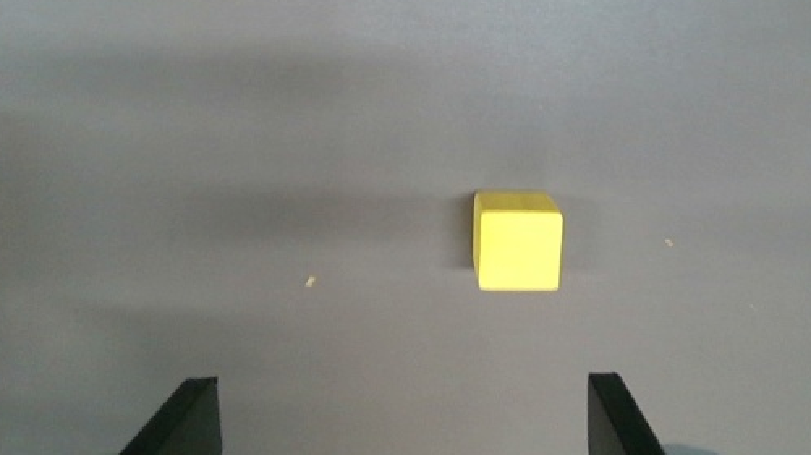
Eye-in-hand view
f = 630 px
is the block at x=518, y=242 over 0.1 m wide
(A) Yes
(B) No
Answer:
(B)
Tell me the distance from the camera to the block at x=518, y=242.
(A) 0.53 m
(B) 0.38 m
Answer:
(B)
